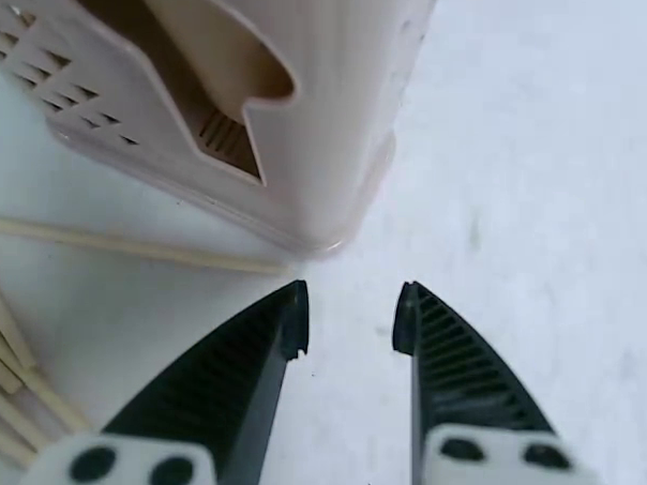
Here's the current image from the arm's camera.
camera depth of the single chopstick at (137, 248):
8.1 in.
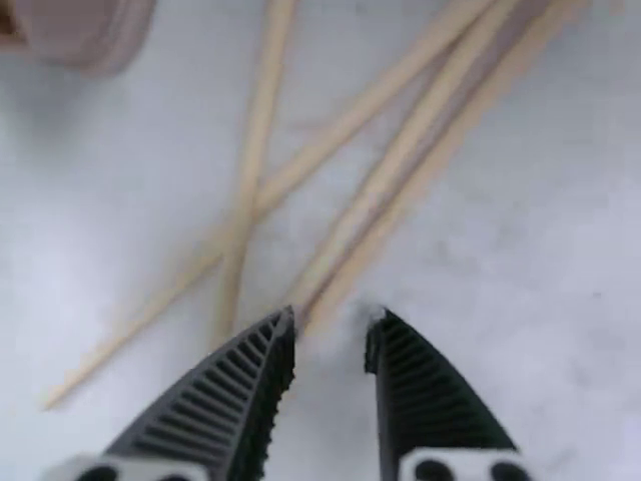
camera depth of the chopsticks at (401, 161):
4.4 in.
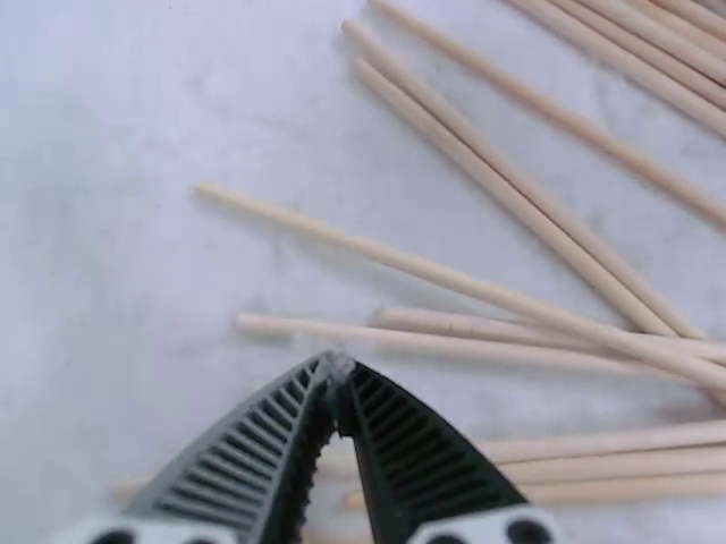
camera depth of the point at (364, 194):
6.1 in.
